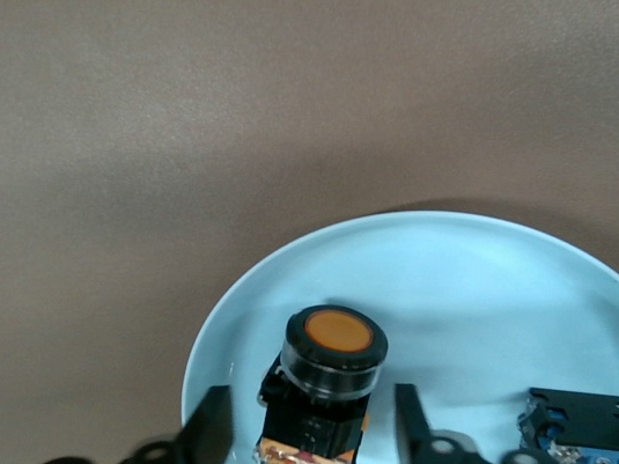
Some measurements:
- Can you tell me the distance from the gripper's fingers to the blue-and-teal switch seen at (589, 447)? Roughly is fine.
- 4 inches.
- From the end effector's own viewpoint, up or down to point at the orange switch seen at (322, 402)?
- Up.
